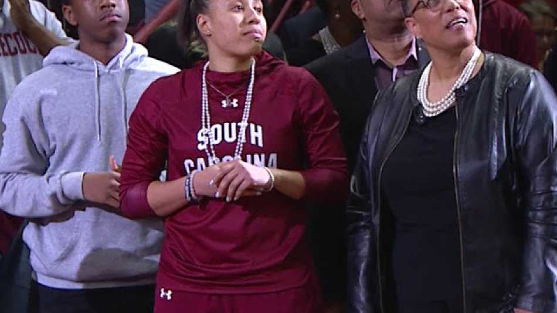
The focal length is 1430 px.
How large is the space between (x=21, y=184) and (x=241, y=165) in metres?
0.93

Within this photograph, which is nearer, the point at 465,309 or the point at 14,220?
the point at 465,309

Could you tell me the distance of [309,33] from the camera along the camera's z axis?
5852mm

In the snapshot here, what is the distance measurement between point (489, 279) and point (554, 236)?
0.21 meters

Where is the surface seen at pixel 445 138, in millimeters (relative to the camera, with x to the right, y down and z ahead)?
(465, -52, 3960)

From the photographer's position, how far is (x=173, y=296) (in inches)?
161

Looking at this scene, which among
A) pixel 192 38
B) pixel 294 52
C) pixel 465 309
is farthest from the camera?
pixel 294 52

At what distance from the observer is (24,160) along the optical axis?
460 cm

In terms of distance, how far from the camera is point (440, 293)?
3906mm

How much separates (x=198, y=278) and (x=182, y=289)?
0.06 meters

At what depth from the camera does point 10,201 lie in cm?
455

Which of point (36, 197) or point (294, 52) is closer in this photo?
point (36, 197)

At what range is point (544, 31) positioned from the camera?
329 inches

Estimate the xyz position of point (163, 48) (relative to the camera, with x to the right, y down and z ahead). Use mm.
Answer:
(-436, -410, 5439)

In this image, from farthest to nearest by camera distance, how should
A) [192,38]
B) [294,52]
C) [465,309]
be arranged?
[294,52] → [192,38] → [465,309]

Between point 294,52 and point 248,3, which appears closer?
point 248,3

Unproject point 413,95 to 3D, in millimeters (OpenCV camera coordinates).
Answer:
(387, -174, 4078)

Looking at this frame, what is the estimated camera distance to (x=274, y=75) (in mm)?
4226

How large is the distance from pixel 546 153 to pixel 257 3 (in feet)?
3.30

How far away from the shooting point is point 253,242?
4.05 metres

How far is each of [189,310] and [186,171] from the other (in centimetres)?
41

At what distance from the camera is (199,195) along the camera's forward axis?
4.02m

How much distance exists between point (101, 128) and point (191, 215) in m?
0.62
